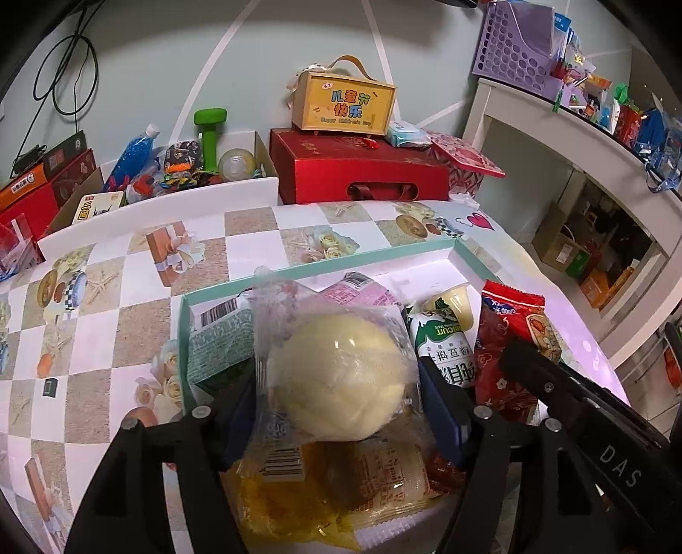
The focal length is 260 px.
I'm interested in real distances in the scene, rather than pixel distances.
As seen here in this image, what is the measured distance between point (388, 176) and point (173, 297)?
39.8cm

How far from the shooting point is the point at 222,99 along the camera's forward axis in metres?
0.416

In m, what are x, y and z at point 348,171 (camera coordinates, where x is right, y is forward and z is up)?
(0.015, 0.404, 0.204)

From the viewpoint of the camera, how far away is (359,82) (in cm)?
40.9

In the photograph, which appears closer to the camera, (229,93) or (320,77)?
(320,77)

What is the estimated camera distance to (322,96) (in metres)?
0.415

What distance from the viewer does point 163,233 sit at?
0.820ft

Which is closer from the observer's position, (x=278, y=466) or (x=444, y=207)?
(x=278, y=466)

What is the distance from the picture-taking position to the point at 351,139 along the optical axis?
1.616 feet

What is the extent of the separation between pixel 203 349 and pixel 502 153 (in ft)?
3.807

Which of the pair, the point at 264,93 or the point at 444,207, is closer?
the point at 444,207

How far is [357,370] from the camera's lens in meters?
0.096

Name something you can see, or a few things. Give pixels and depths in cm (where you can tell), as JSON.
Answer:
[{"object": "barcode", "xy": [219, 312], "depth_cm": 16.1}, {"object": "counter", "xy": [107, 307]}, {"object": "green-and-white biscuit packet", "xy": [443, 345], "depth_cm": 16.0}, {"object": "cream-coloured packet", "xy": [384, 477], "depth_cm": 10.9}, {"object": "clear plastic wrapper", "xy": [341, 375]}, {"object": "ribbon handle", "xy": [364, 191], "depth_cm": 43.3}]

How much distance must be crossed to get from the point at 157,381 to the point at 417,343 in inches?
7.67

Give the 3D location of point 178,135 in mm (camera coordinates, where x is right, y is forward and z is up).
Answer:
(-367, 431, 360)

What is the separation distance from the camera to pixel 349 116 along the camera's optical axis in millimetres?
470

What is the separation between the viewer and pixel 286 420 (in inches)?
3.60

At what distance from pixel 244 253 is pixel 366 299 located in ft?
0.499
